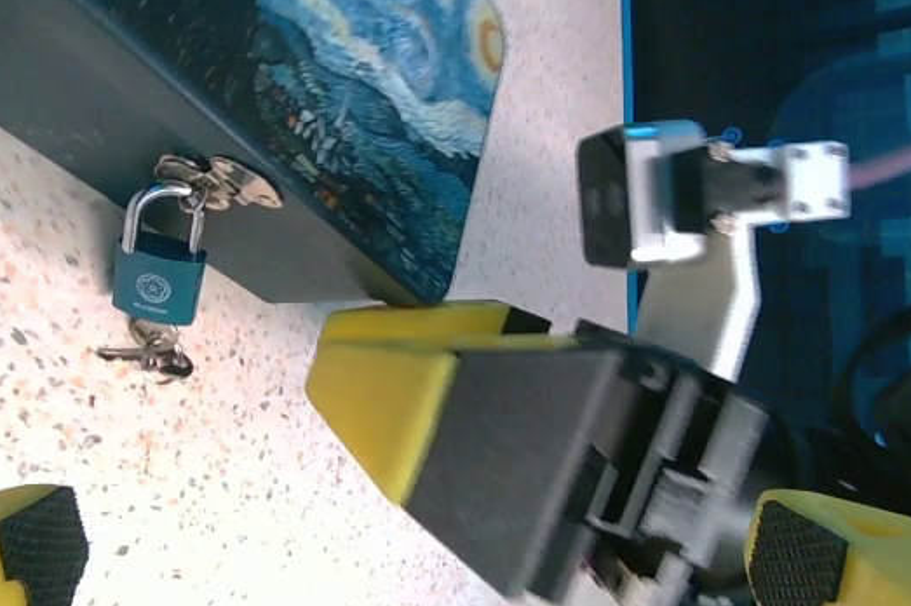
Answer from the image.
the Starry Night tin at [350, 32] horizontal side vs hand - left
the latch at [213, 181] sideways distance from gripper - left by 51 mm
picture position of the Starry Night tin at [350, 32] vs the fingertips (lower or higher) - higher
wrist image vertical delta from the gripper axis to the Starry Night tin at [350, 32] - up by 47 mm
